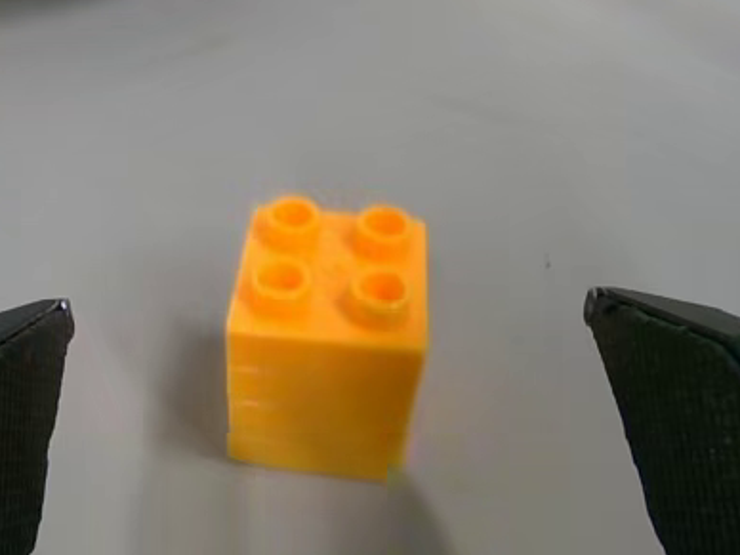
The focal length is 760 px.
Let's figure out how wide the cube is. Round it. 3 centimeters
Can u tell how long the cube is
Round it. 5 centimeters
